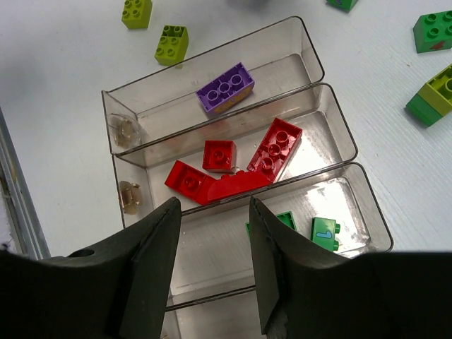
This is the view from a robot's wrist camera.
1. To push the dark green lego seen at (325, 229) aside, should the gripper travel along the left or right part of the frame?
right
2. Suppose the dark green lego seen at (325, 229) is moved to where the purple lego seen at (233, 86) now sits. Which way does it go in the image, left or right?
left
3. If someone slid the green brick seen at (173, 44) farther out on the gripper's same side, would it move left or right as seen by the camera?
left
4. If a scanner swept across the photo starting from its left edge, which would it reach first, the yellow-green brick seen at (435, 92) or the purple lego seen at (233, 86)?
the purple lego
